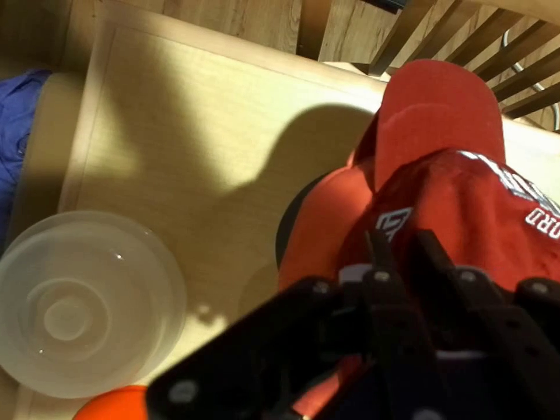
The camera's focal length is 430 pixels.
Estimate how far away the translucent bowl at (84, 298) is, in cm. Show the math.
True span ≈ 18.7 cm
Opposite edges: (52, 216), (111, 389)
Apparent span = √((111 − 52)² + (389 − 216)²) = 183 px
Distance = focal length × true span / apparent span = 430 × 18.7 / 183 = 43.9 cm
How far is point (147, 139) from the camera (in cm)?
46.0
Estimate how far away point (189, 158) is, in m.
0.463
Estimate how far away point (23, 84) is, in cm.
66.8
